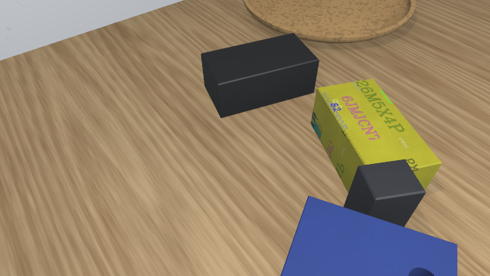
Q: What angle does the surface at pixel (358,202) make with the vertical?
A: 0 deg
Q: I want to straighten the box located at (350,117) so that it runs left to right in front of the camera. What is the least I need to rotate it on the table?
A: 76 deg
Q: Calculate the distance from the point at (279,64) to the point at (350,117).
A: 7.8cm
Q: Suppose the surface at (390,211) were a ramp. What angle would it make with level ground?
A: 90 deg
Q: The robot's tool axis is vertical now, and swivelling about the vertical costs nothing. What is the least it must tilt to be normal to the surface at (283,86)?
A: 90 deg
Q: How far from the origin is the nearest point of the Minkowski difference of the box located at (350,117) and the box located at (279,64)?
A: 3.3cm
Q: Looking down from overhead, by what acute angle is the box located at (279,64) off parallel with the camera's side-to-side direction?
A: 21 deg
